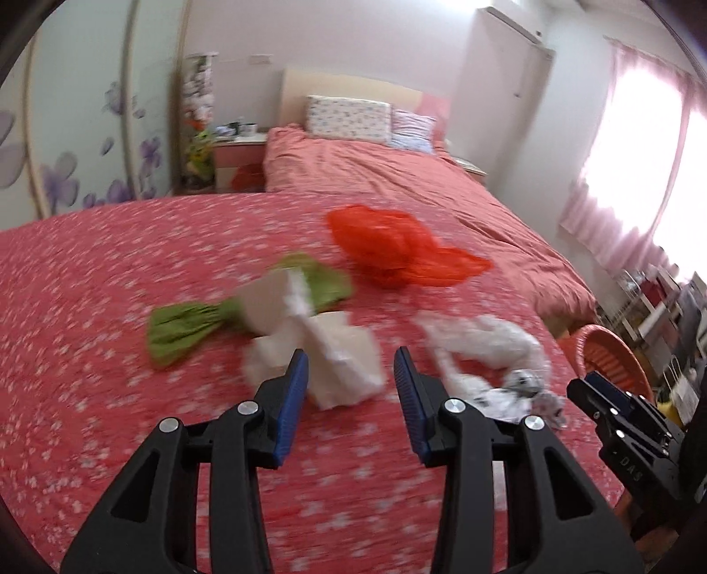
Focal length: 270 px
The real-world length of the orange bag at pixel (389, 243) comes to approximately 6.0 inches.
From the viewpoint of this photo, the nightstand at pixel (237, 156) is 68.4 inches away.
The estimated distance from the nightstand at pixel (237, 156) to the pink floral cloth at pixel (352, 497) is 84.0 inches.
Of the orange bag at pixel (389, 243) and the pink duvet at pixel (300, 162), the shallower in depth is the orange bag.
